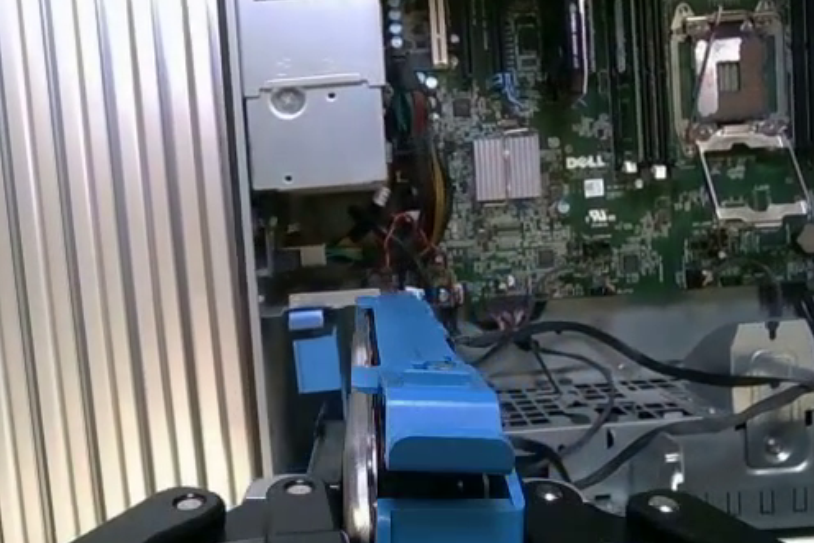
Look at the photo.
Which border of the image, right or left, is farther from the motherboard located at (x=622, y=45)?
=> left
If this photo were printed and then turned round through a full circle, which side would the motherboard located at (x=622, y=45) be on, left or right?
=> right
